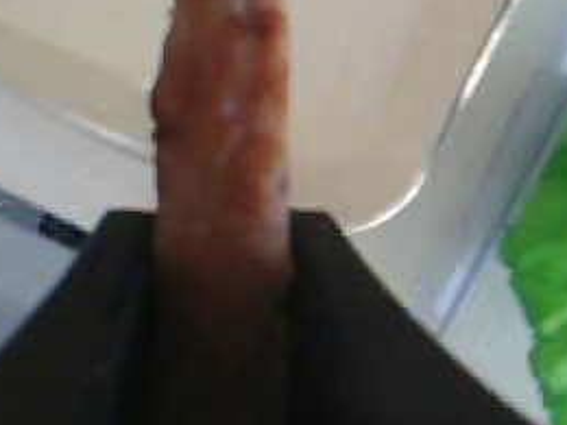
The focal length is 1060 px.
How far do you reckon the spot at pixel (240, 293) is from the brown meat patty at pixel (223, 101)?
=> My estimate is 1.9 centimetres.
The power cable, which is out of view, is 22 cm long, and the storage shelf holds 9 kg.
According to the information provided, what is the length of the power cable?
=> The power cable is stated to be 22 cm long.
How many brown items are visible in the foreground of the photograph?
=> There is one brown item in the foreground.
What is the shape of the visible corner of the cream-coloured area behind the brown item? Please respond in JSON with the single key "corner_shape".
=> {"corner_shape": "rounded"}
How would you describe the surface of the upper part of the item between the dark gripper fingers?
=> The surface appears uneven and mottled, with darker reddish patches.
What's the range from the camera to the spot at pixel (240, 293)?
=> Approximately 10.4 centimetres.
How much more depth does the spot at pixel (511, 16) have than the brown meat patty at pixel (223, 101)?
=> About 17.6 centimetres further away.
